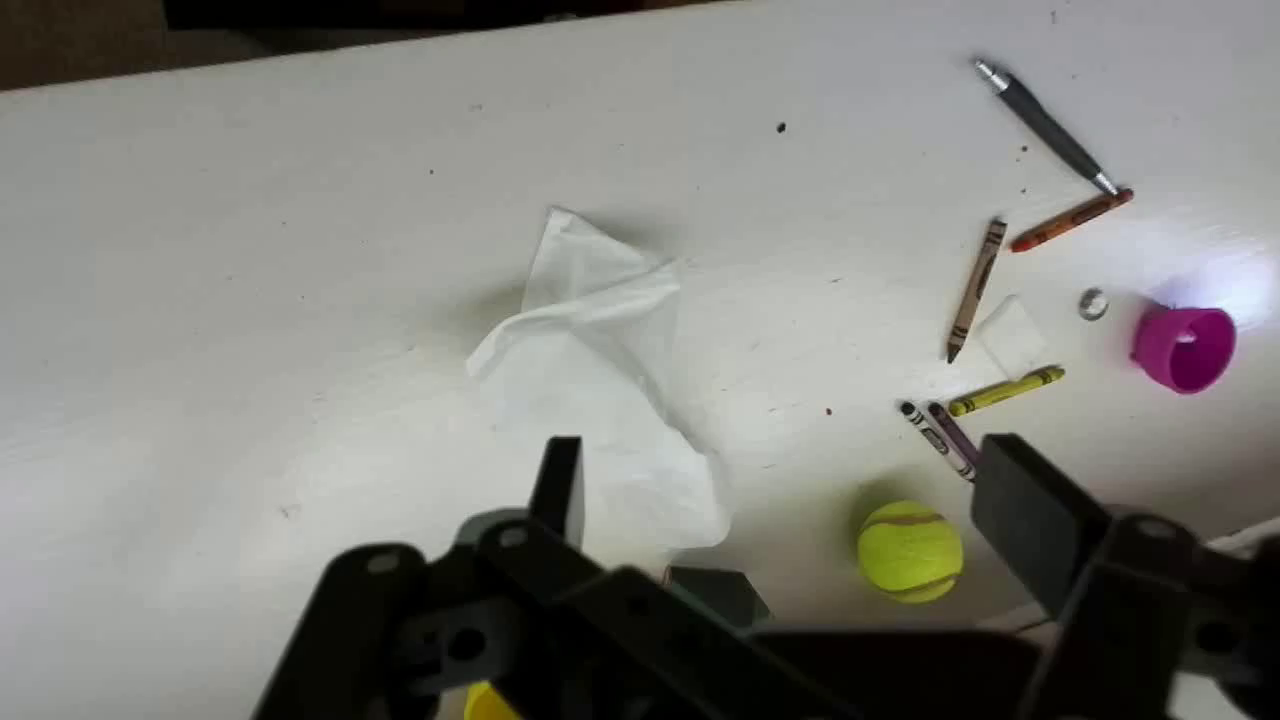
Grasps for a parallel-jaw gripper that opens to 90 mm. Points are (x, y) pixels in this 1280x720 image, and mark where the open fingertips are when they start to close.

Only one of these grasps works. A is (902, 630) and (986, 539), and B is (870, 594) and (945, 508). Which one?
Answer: B

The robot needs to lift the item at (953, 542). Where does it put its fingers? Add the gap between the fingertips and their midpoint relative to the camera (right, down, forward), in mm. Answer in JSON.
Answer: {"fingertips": [[857, 592], [946, 499]], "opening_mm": 82, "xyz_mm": [164, 116, 468]}

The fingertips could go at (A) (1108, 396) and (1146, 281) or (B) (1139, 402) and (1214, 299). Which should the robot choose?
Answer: B

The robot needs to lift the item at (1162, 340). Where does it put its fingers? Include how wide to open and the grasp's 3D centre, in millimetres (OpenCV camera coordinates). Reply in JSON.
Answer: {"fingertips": [[1143, 396], [1194, 287]], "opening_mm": 80, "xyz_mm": [360, -15, 505]}

